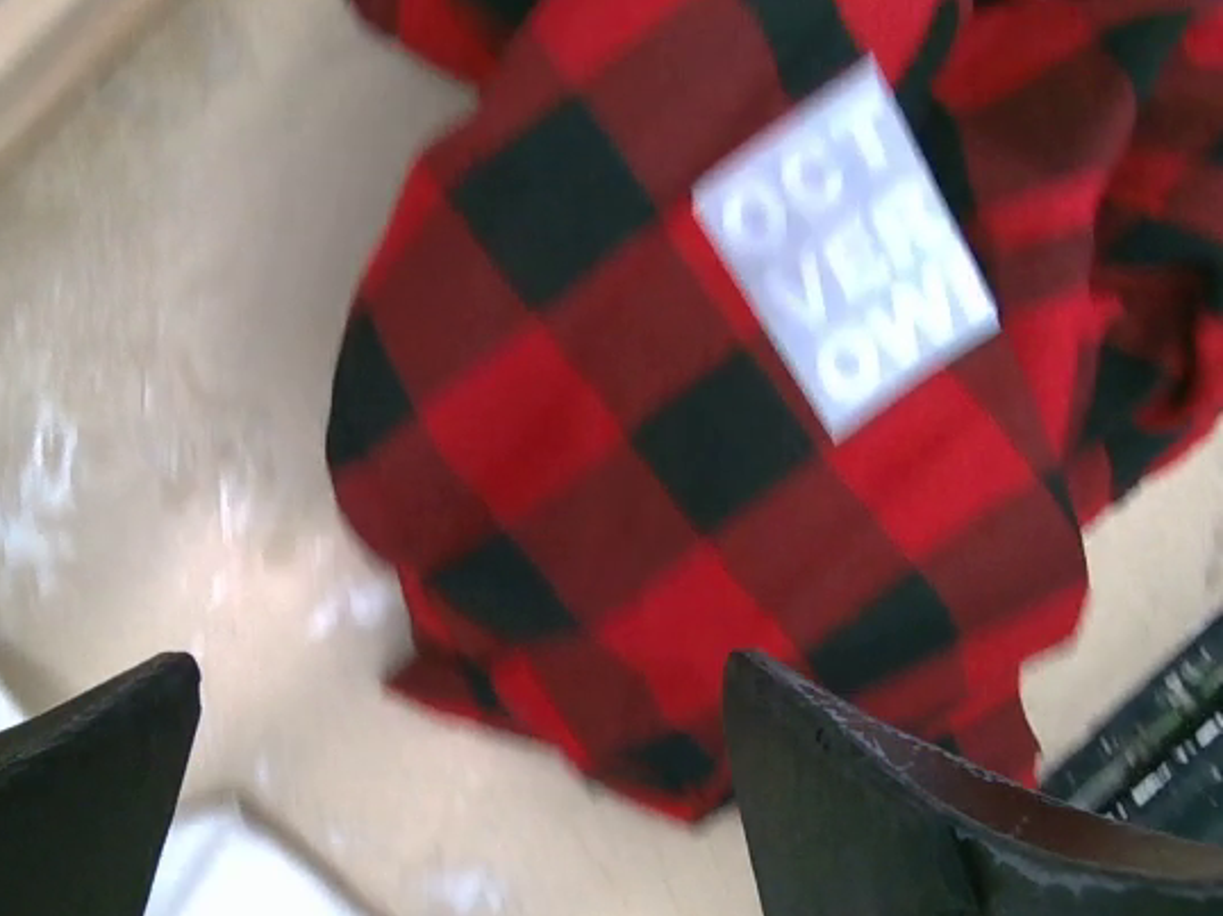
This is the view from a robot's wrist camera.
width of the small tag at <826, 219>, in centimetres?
The small tag at <826, 219>: about 5.1 centimetres.
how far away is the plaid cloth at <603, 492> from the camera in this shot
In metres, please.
The depth is 0.219 metres.
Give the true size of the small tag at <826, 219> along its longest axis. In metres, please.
around 0.074 metres
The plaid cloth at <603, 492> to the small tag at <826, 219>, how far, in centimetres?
About 8.3 centimetres apart.
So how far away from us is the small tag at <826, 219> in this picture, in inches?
It's about 8.2 inches away.
